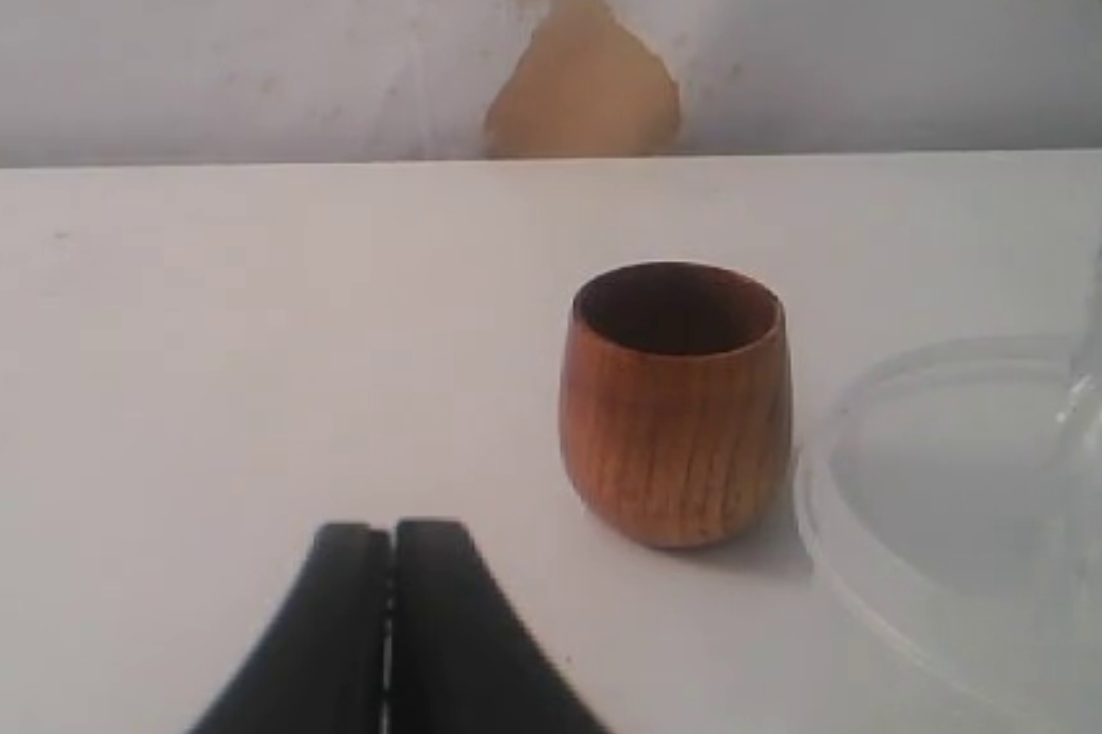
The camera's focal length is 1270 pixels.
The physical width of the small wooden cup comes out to 7 cm.
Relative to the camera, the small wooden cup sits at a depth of 38 cm.
